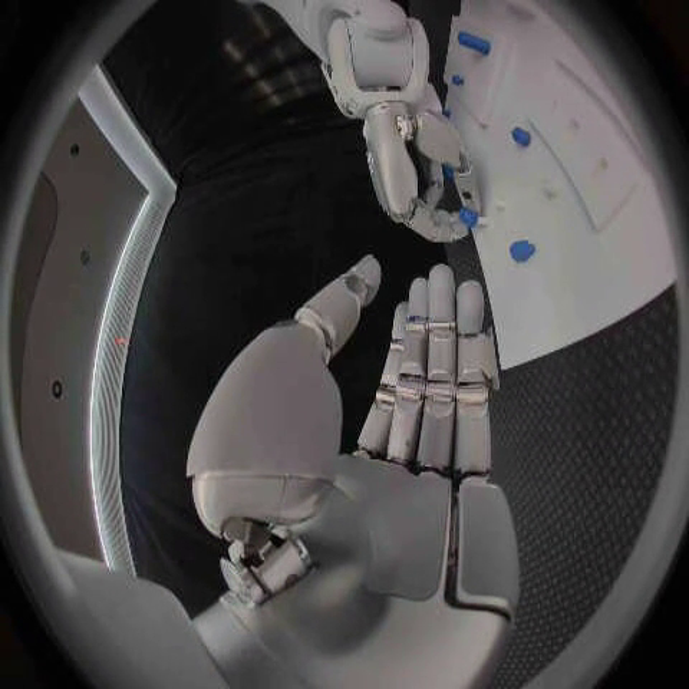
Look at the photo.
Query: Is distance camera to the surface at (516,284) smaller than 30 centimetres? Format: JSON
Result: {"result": true}
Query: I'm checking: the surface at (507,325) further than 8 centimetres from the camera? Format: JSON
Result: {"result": true}
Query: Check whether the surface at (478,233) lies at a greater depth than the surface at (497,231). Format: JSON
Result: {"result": true}
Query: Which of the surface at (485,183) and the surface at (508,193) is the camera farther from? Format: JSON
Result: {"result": "surface at (485,183)"}
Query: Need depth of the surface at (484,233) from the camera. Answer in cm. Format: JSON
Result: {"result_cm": 22.1}
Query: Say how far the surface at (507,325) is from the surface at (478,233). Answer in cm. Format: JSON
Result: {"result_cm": 12.0}
